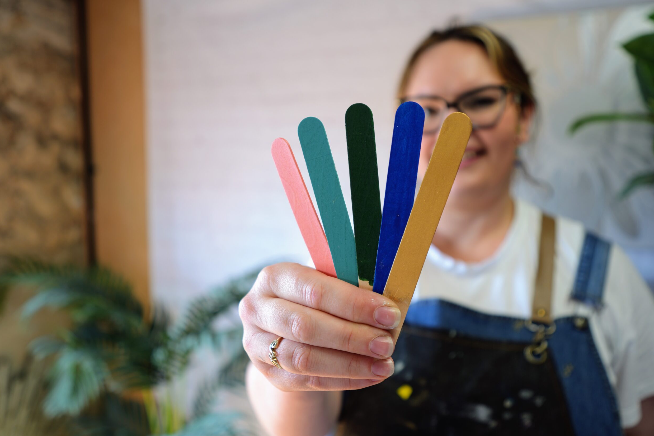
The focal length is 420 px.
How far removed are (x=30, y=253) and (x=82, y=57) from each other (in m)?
0.98

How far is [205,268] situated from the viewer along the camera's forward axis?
195 cm

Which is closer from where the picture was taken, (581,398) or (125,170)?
(581,398)

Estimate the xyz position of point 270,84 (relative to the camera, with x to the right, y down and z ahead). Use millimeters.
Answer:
(-237, -557, 1749)

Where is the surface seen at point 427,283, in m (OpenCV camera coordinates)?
(0.22, 0.14, 0.92)

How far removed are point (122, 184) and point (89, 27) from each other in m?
0.79

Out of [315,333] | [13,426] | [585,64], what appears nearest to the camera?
[315,333]

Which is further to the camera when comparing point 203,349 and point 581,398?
point 203,349

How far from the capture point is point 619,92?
125 cm

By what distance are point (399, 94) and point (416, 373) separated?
0.61 metres

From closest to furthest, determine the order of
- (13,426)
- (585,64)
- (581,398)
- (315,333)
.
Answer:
1. (315,333)
2. (581,398)
3. (585,64)
4. (13,426)

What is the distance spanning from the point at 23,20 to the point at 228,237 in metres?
1.28

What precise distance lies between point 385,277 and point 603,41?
4.32 ft

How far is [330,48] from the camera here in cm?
164

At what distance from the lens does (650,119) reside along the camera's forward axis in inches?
42.9

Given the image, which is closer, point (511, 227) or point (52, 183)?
point (511, 227)

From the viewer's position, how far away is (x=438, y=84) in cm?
83

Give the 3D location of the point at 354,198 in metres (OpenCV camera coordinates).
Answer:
(0.03, -0.02, 0.38)

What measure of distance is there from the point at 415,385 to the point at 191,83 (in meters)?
1.62

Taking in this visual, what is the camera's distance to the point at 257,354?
0.42m

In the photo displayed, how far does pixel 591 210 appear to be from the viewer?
51.7 inches

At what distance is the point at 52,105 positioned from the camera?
1.97 m

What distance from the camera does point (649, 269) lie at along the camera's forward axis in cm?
129
